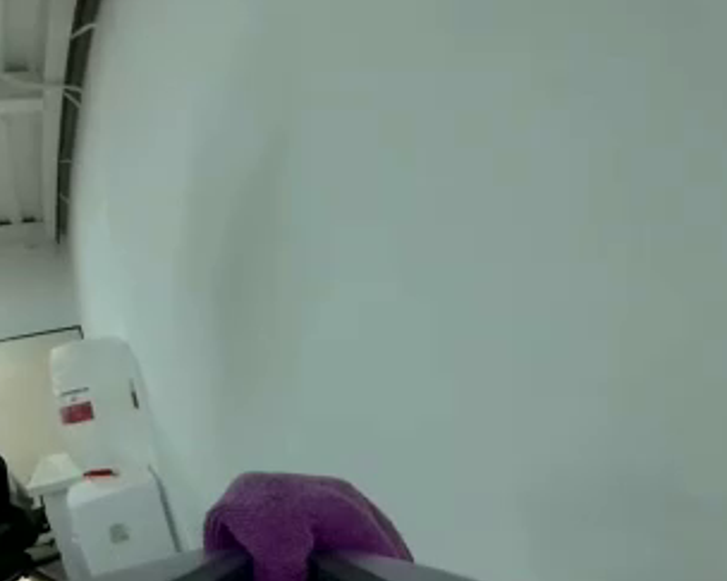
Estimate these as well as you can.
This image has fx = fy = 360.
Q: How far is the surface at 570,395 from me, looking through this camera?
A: Depth: 0.214 m.
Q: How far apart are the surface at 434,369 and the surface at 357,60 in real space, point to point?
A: Roughly 0.271 m.
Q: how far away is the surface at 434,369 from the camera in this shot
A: 0.276 m.
